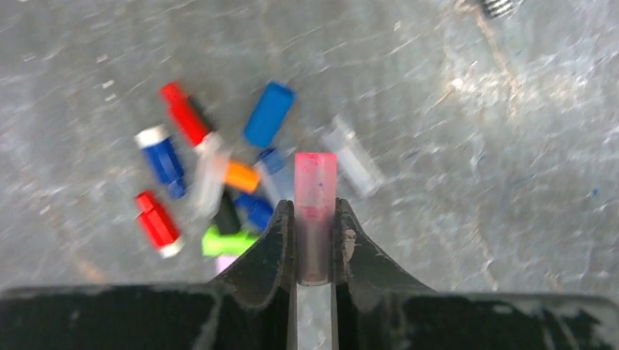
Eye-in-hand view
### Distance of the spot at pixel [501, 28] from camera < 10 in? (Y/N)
Y

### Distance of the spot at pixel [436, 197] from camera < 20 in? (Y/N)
Y

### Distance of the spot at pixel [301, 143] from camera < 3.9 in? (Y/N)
N

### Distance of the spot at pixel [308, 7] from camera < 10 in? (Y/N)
Y

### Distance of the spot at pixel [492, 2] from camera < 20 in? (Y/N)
Y

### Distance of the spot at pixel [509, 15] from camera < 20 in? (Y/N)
Y

